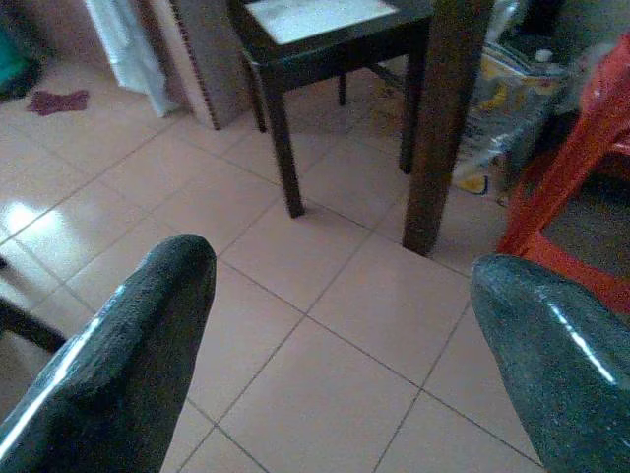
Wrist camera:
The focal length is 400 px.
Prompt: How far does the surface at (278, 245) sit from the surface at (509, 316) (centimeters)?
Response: A string stretched from the surface at (509, 316) to the surface at (278, 245) would measure 89.5 cm.

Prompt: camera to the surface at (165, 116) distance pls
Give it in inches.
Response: The surface at (165, 116) has a depth from the camera of 51.9 in.

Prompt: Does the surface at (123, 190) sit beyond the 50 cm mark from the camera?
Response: Yes

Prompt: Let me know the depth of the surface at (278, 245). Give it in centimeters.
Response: Relative to the camera, the surface at (278, 245) sits at a depth of 96.6 cm.

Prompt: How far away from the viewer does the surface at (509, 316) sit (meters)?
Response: The z-distance from the camera to the surface at (509, 316) is 0.082 m.

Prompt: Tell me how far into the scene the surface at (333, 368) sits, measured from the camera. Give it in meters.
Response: Looking through the camera, the surface at (333, 368) is about 0.784 m away.

